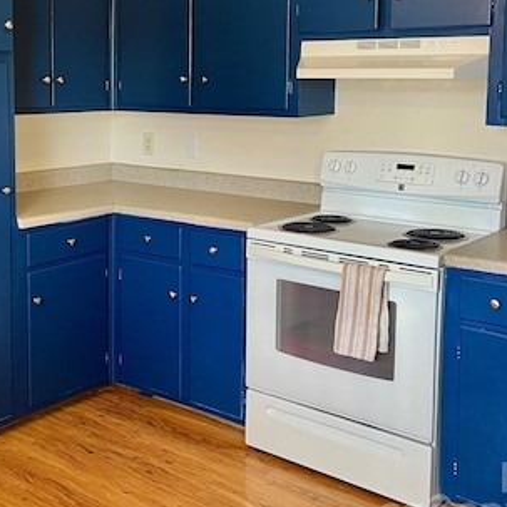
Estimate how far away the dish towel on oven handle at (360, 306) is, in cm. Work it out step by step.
Edges: (366, 263), (358, 360)
Physical size: about 33.2 cm
Size in pixels = sqrt((366 - 358)^2 + (360 - 263)^2) = 97 px
Focal length: about 810 px
Depth = focal length * physical size / size in pixels = 810 * 33.2 / 97 = 277.2 cm
